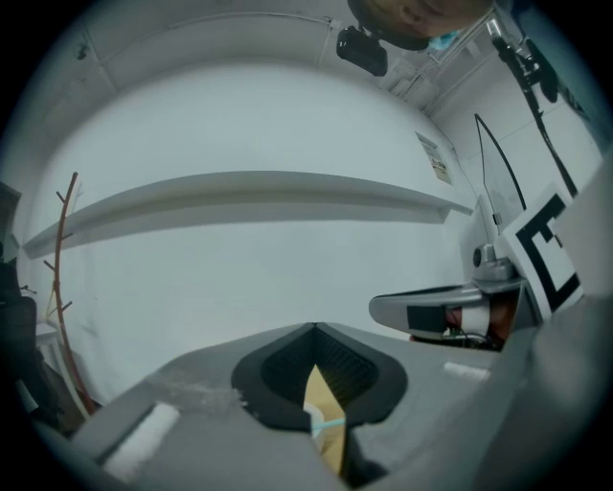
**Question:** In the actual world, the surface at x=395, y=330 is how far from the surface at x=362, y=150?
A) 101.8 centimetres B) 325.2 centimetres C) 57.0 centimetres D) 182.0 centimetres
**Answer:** A

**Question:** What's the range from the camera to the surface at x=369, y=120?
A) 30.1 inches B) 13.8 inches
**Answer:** A

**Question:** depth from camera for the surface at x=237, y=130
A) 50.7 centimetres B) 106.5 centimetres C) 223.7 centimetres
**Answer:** A

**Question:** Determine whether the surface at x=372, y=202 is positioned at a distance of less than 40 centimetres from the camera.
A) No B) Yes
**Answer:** A

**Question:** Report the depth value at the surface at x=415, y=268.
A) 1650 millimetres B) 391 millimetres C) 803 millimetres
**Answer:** C

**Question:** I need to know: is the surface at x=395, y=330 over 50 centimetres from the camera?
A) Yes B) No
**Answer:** A

